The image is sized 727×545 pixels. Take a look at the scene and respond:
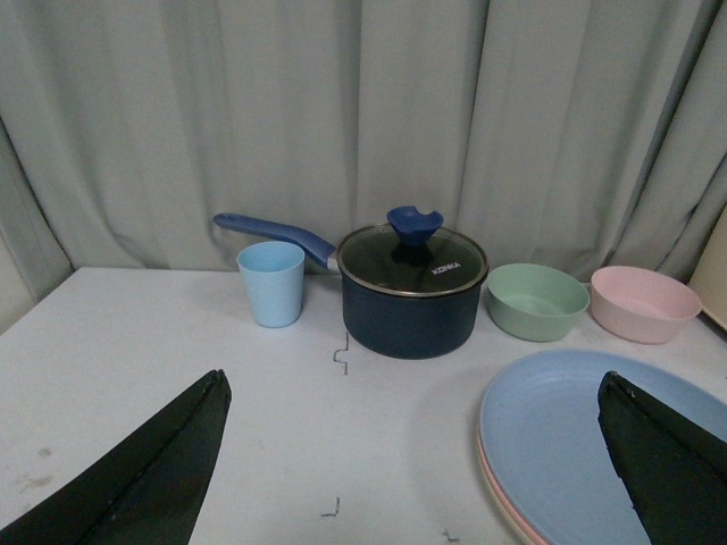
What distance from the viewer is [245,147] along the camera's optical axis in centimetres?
52.7

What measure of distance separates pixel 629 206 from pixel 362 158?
0.345 metres

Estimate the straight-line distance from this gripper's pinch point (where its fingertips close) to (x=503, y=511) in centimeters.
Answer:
28.8

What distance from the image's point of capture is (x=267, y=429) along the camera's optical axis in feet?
1.348

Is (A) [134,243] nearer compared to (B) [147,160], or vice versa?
(B) [147,160]

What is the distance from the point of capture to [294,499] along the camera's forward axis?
0.352 m

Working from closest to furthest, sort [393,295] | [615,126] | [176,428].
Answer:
[176,428], [393,295], [615,126]

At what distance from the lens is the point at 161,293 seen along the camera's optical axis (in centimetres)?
60.9

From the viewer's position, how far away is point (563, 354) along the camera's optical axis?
452mm

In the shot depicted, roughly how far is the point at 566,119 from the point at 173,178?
467mm

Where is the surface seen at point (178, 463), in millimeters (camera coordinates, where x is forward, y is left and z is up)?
(79, 32, -32)

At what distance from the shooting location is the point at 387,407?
439 millimetres

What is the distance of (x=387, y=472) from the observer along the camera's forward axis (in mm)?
373

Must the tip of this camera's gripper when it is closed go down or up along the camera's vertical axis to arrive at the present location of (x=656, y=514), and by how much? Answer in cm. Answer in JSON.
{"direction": "down", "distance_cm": 2.2}

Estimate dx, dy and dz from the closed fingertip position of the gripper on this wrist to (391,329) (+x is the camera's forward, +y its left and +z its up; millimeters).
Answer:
(378, -20, -32)

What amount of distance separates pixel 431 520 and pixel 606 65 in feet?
1.590

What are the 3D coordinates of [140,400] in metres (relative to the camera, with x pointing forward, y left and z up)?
(0.443, 0.220, -0.119)

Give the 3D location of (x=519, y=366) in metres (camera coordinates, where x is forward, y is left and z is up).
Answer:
(0.441, -0.152, -0.085)

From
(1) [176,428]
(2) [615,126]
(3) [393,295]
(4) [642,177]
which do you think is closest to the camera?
(1) [176,428]

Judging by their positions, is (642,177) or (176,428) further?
(642,177)

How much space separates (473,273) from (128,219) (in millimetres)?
451

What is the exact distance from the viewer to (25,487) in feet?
1.180

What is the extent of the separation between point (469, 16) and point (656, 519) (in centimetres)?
48.3

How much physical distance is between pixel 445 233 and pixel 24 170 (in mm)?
528

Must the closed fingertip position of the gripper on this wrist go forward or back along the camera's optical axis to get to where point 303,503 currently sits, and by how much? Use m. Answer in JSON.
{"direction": "forward", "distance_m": 0.247}

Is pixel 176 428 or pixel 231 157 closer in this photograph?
pixel 176 428

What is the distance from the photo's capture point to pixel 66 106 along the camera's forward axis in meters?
0.509
